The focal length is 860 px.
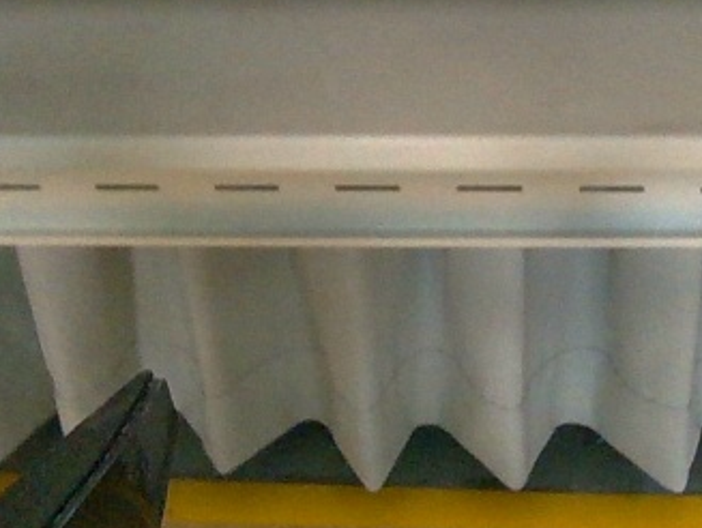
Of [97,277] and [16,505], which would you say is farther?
[97,277]

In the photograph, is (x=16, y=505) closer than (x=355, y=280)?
Yes

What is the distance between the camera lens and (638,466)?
0.790 metres

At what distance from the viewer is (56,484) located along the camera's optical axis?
8.3cm

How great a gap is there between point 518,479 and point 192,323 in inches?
12.31

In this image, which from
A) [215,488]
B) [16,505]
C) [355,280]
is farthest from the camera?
[215,488]

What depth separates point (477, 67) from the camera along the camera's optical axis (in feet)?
1.466

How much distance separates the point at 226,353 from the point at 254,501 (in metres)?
0.166

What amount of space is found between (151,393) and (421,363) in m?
0.708

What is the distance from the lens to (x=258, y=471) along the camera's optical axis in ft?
2.788

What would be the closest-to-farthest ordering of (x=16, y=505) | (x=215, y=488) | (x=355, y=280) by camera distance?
(x=16, y=505), (x=355, y=280), (x=215, y=488)

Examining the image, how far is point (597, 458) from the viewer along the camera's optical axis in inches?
32.18

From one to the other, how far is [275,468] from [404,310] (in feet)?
0.719

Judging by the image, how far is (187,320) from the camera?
75.3cm

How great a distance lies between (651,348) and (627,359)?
3.3 centimetres

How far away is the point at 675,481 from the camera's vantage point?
735mm

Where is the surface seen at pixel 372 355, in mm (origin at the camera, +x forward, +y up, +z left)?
(742, -77, -20)

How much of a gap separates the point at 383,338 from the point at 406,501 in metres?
0.175

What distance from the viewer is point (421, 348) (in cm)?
78.5

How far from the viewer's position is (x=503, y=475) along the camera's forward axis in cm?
78.5

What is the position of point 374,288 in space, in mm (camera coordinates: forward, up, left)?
(722, -20, -21)

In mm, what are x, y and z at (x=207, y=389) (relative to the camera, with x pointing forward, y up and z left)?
(767, -108, 124)
